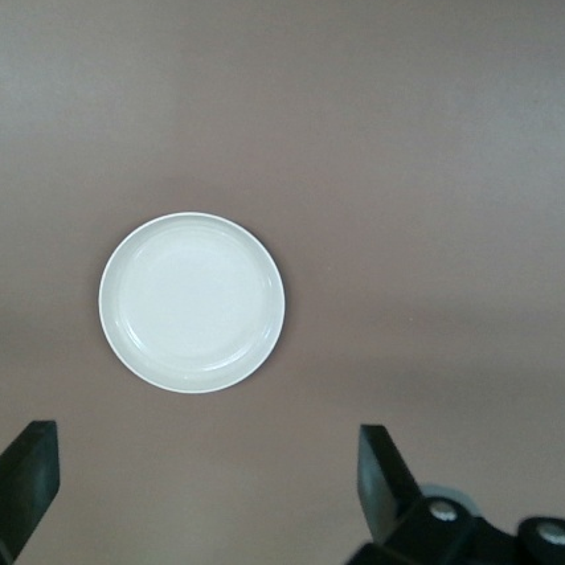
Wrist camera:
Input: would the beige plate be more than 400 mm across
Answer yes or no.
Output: no
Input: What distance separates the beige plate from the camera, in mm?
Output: around 564 mm
